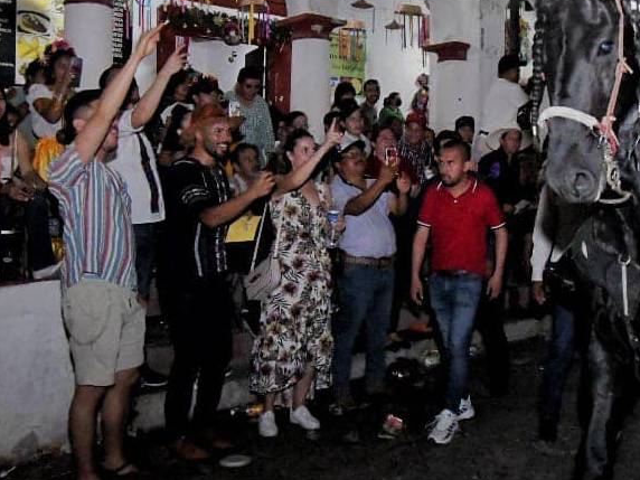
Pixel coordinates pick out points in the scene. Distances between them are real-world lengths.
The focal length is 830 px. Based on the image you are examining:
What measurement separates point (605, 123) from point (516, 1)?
1025 centimetres

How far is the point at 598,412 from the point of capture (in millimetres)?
3599

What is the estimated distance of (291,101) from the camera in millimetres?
12308

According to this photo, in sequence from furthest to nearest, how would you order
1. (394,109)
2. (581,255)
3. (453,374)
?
(394,109) > (453,374) > (581,255)

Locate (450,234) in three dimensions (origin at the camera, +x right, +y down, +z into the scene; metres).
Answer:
(0.97, -0.04, 6.14)

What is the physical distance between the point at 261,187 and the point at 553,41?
2.72 m

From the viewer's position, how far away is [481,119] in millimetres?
13377

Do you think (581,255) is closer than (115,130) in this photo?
Yes

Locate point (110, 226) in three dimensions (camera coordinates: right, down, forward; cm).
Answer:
(-122, -7, 493)

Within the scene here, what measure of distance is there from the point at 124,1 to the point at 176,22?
137cm

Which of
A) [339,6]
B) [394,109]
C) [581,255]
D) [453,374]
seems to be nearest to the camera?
[581,255]

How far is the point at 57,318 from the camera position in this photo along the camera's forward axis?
5923mm

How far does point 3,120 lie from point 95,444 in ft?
11.8

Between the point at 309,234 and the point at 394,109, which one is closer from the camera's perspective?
the point at 309,234

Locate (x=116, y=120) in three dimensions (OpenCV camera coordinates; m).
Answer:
(-1.23, -0.73, 5.20)

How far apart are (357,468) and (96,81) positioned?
257 inches

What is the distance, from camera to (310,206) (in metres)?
6.25

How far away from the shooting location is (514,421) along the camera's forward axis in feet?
21.2

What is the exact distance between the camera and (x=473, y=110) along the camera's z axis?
13.8 metres

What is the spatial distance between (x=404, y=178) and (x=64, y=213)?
3.22 metres

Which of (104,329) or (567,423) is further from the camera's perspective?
(567,423)

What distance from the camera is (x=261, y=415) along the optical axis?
6370mm

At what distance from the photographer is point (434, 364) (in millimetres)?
8202
